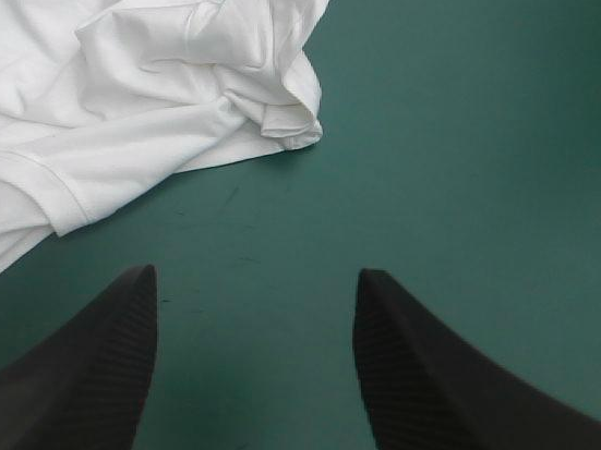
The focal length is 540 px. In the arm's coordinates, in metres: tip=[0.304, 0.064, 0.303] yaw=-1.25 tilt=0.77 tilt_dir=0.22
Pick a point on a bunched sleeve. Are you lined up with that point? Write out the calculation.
Bunched sleeve: pixel (269, 37)
Where the gripper would land if lowered vertically: (213, 359)
Gap right in the picture ≈ 0.023 m
Gap up in the picture ≈ 0.187 m
Picture right, in the arm's axes = (cos(yaw), sin(yaw)) = (cos(-1.25), sin(-1.25)) = (0.315, -0.949)
Picture up, in the arm's axes = (-sin(yaw), cos(yaw)) = (0.949, 0.315)
Move = gap right × picture right + gap up × picture up = 0.023 × (0.315, -0.949) + 0.187 × (0.949, 0.315) = (0.185, 0.037) m
Target = tip + move = (0.304, 0.064) + (0.185, 0.037) = (0.489, 0.101) m
Length of the move = √(0.185² + 0.037²) = 0.189 m
Lined up (within 0.02 m)? 0.189 ≥ 0.02, so no
